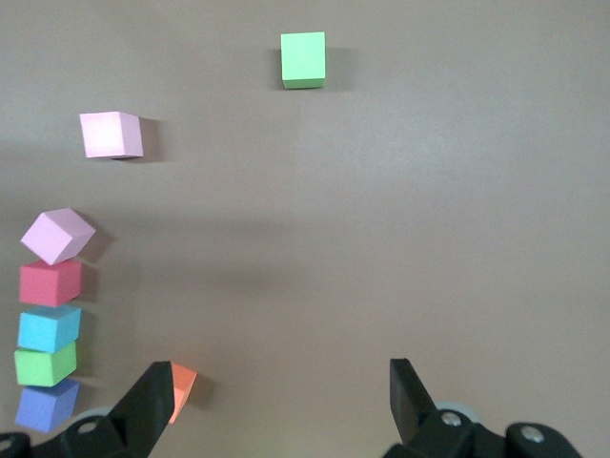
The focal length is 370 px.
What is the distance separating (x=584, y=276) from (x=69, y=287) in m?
0.84

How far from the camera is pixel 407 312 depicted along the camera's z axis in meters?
0.61

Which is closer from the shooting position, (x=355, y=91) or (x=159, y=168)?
(x=355, y=91)

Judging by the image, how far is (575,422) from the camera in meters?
0.63

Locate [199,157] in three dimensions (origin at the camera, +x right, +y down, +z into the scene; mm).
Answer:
(-173, -116, 591)

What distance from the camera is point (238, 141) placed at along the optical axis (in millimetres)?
582

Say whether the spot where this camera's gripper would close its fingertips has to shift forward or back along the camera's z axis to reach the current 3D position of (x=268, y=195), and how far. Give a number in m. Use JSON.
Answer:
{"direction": "forward", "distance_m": 0.430}

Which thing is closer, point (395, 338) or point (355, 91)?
point (355, 91)

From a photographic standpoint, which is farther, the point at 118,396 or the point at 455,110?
the point at 118,396

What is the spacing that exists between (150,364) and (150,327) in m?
0.07

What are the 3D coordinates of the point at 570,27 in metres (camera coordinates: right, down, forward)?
(0.376, -0.291, 0.523)

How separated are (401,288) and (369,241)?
0.313 feet

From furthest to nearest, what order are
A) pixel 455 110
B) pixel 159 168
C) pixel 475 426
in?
pixel 159 168 → pixel 455 110 → pixel 475 426

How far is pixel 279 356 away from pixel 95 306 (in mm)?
338

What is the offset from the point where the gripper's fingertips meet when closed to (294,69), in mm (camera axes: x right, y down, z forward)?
(-8, -281, 341)

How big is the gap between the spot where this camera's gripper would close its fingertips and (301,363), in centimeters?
50.7

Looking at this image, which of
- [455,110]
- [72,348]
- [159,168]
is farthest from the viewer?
[72,348]

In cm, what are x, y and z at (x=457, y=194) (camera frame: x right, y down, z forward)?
(23.5, -5.7, 57.5)

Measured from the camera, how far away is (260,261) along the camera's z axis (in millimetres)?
614

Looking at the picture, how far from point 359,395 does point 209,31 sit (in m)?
0.65

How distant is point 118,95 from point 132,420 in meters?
0.59

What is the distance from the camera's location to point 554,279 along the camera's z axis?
1.927 feet

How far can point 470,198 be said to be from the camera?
574 mm

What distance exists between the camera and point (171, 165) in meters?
0.60

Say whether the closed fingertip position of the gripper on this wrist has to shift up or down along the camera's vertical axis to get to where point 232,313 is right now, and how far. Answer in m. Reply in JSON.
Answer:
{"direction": "down", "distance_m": 0.083}

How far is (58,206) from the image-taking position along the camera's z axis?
62.1 centimetres

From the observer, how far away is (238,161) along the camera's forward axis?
0.59 m
